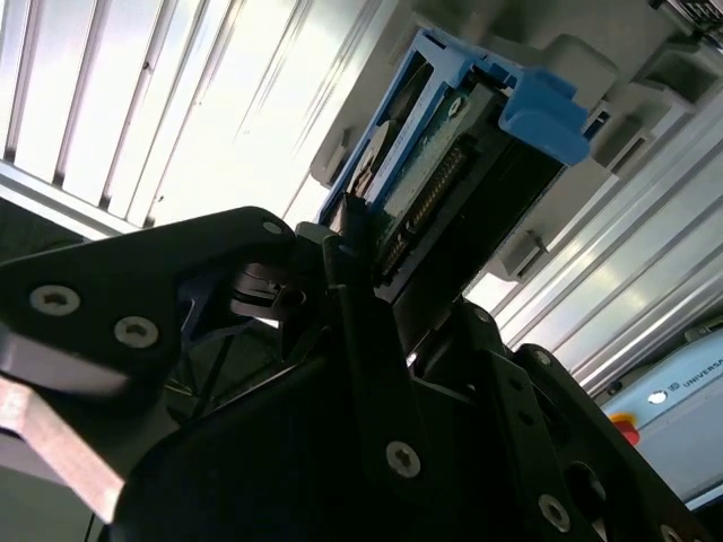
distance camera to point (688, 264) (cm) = 40
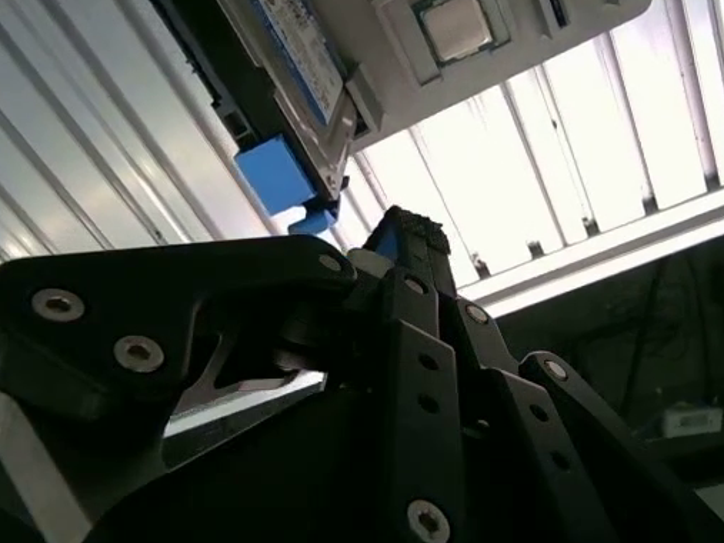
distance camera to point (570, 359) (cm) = 147
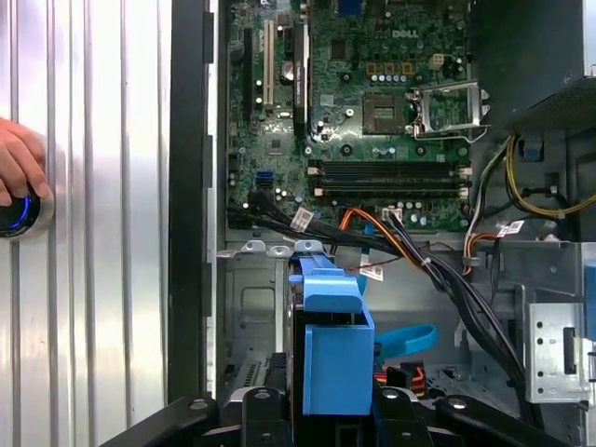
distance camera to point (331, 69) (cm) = 38
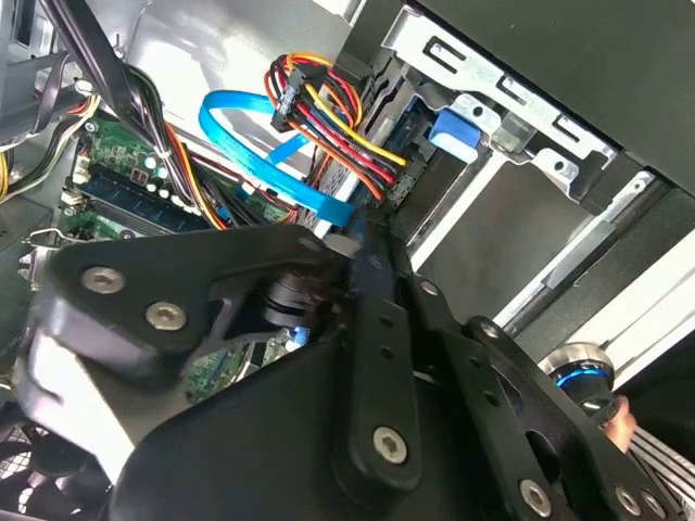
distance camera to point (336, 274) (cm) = 11
